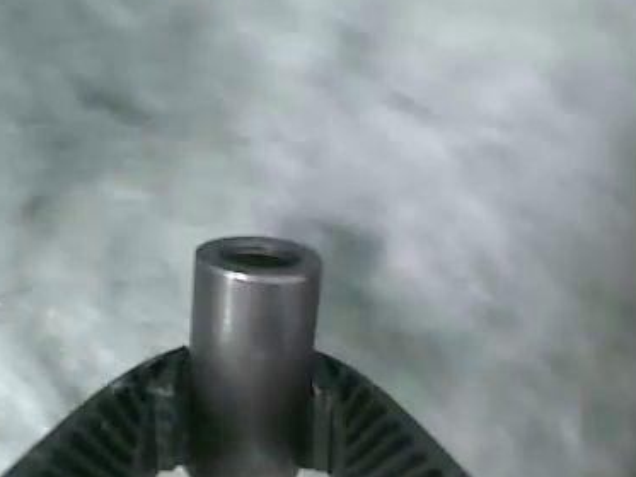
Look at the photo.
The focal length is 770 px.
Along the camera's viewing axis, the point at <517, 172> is 6.2 in out.
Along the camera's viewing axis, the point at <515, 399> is 6.6 in out.
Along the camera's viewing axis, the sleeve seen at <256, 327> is 4.4 in out.
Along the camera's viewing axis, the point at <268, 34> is 5.8 in out.
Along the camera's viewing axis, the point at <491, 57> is 6.0 in out.
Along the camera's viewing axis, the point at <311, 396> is 4.9 in out.
